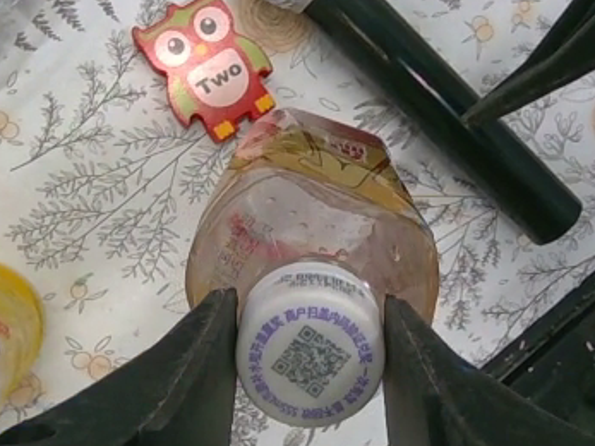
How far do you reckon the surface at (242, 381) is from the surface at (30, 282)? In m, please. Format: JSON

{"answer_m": 0.240}

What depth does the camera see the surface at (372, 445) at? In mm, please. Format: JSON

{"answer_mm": 385}

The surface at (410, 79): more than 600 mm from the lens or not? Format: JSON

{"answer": false}

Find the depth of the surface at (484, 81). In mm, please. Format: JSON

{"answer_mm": 387}

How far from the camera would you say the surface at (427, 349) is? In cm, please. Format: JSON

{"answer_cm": 10.8}

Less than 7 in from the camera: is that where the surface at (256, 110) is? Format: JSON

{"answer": false}

